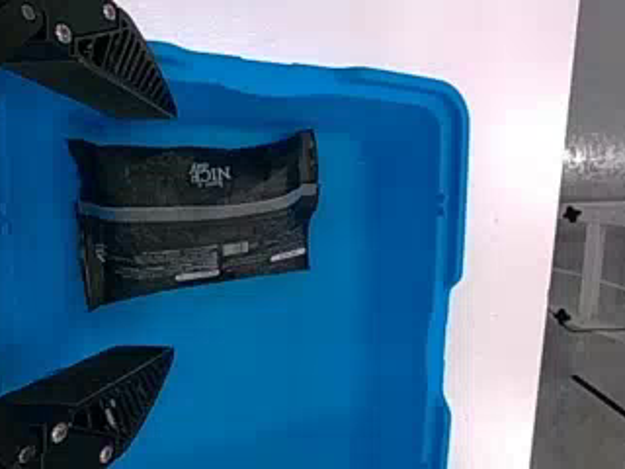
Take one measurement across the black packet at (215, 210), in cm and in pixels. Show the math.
Real size ≈ 13.4 cm
Edge pixels: (79, 225), (318, 200)
Apparent size = sqrt((318 - 79)^2 + (225 - 200)^2) = 240 px
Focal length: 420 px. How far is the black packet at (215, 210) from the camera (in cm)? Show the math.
Distance from the camera = focal length * real size / apparent size = 420 * 13.4 / 240 = 23.4 cm
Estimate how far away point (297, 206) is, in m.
0.26
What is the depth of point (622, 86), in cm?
163.7
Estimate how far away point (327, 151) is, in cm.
28.8
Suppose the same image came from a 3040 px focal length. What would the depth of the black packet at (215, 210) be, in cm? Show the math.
Distance from the camera = focal length * real size / apparent size = 3040 * 13.4 / 240 = 169.7 cm
